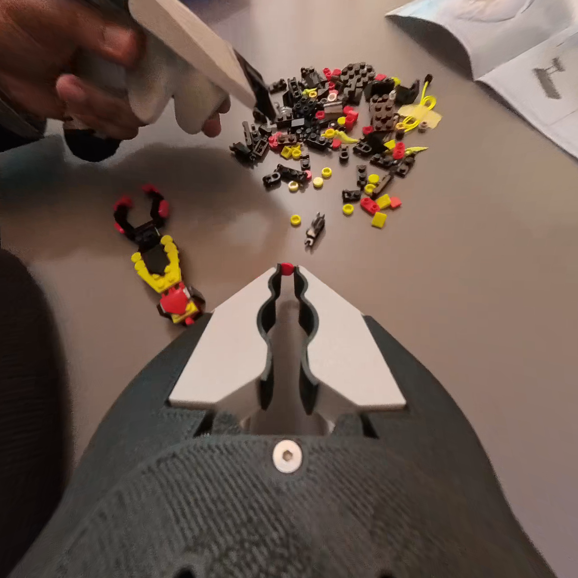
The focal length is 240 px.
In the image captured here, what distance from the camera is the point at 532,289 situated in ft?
0.502

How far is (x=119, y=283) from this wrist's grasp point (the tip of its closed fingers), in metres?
0.135

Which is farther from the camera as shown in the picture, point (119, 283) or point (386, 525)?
point (119, 283)

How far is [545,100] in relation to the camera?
19.4cm

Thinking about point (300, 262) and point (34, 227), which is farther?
point (34, 227)

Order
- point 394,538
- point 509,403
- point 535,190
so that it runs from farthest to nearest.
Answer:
point 535,190 > point 509,403 > point 394,538

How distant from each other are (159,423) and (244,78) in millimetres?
151

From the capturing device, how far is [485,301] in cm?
15.4

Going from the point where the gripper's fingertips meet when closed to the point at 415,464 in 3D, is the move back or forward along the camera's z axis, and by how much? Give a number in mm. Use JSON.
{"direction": "back", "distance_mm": 104}

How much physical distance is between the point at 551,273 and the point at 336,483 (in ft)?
0.649

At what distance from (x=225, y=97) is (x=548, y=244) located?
236mm

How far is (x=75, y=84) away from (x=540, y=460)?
1.071ft

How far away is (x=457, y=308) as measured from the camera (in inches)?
6.09

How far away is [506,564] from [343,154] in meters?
0.223

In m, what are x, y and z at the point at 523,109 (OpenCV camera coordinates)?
(0.187, -0.143, 0.194)

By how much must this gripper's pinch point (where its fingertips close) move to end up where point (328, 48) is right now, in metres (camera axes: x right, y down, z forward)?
(0.040, -0.229, 0.093)

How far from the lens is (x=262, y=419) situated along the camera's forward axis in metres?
0.146

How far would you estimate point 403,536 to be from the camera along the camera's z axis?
0.040 meters

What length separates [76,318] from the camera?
180mm

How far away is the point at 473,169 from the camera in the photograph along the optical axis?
185mm

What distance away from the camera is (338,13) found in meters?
0.262

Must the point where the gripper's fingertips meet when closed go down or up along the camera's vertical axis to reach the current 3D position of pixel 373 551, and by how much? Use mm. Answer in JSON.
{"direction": "down", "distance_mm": 56}

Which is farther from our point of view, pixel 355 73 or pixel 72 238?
pixel 355 73

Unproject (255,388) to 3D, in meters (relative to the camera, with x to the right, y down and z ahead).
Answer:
(-0.009, 0.028, 0.069)

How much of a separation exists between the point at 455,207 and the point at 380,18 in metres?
0.237

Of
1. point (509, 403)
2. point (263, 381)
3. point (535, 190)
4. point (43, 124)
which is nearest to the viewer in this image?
point (263, 381)

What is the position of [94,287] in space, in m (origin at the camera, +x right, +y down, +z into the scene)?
(-0.150, -0.001, 0.187)
